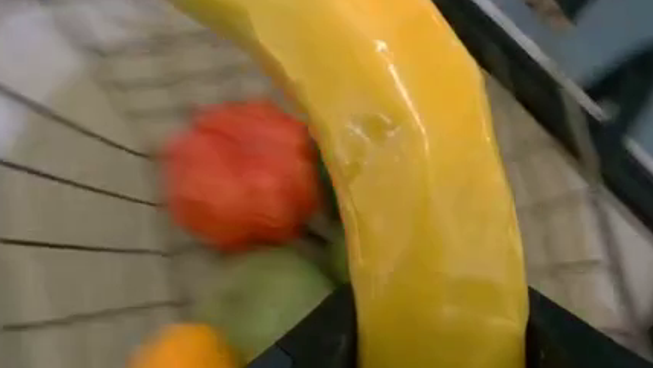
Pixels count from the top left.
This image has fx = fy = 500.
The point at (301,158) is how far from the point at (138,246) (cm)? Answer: Roughly 11.4 cm.
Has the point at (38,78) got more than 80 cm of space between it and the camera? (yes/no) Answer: No.
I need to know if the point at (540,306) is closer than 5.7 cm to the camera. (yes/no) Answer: No.
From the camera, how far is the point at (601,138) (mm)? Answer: Roughly 328 mm.
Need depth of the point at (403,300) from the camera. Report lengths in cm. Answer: Roughly 7.7 cm.
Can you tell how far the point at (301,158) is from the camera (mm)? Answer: Roughly 258 mm.
